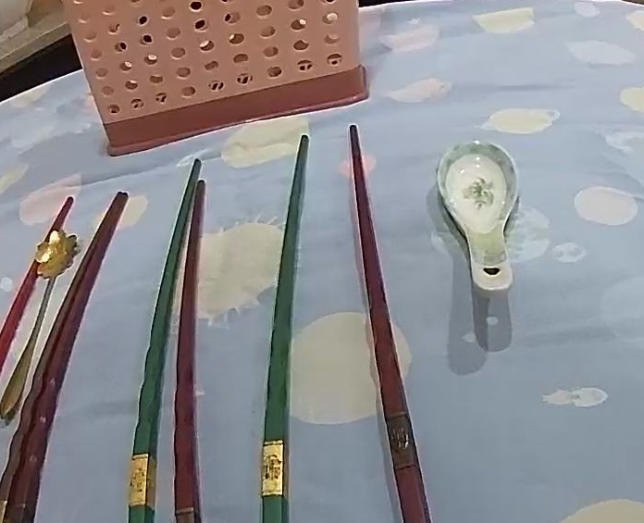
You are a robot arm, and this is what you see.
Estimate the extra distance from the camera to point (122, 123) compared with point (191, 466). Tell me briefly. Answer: It's 19.6 centimetres deeper.
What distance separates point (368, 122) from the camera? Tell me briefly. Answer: 33.6 centimetres or so.
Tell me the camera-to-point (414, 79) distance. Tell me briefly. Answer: 37.9 centimetres from the camera.
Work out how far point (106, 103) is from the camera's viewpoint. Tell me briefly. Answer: That's 36.8 centimetres.
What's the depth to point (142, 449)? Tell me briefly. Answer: Close to 19.0 centimetres.
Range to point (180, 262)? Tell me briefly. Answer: Point (180, 262) sits about 27.3 centimetres away.
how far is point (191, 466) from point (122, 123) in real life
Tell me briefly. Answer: That's roughly 27.4 centimetres.
